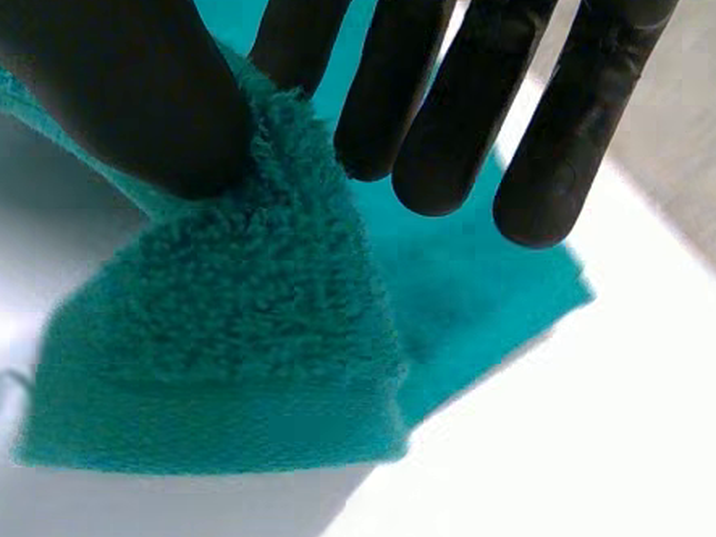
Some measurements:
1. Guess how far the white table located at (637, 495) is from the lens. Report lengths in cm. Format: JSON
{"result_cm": 31.3}
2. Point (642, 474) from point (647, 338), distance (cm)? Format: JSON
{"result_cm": 12.0}
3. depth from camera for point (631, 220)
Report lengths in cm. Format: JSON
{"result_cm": 54.3}
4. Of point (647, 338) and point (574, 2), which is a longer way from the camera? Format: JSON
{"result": "point (574, 2)"}
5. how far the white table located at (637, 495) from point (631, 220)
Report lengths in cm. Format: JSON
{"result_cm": 29.1}
